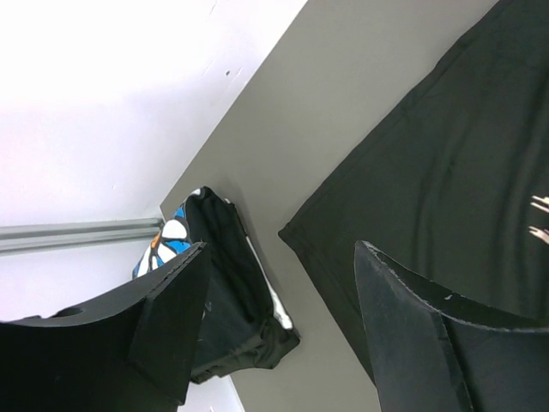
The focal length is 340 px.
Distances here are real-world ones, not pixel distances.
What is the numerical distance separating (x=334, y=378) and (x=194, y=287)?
320 millimetres

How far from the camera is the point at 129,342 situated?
73 mm

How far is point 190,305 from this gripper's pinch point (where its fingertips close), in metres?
0.05

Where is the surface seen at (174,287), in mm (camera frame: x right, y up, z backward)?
(-32, -25, -102)

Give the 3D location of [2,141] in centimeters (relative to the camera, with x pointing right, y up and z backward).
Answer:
(-29.8, 7.0, -35.6)

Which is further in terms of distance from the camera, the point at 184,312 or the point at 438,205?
the point at 438,205

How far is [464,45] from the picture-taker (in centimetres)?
28.2

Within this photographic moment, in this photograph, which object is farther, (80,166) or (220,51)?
(80,166)

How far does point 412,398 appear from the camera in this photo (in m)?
0.08

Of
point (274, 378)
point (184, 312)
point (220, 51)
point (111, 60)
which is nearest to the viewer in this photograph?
point (184, 312)

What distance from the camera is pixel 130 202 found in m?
0.56

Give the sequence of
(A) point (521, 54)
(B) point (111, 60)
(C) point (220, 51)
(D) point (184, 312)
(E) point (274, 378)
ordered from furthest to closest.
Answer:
(E) point (274, 378) > (C) point (220, 51) > (B) point (111, 60) > (A) point (521, 54) > (D) point (184, 312)

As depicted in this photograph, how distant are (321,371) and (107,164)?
1.269 feet

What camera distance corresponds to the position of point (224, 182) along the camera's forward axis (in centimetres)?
49.3

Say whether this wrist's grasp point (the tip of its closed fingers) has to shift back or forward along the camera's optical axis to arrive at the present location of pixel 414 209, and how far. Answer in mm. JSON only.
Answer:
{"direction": "forward", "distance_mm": 165}

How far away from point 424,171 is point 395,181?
0.03 metres

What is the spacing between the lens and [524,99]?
256 mm

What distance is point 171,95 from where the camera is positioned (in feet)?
1.36

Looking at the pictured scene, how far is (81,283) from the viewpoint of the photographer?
1.676ft

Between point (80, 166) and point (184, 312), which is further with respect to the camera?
point (80, 166)

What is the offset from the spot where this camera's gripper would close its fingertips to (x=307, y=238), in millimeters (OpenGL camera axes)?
(32, -18, -240)

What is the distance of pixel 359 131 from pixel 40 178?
0.40 metres

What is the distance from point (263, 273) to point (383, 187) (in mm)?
193

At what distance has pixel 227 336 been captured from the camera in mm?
420

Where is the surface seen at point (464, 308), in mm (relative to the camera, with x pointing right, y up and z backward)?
(42, -23, -75)

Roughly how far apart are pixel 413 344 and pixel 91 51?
0.37 m

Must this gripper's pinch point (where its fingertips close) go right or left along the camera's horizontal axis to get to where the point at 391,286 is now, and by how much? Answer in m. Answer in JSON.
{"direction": "right", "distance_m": 0.032}
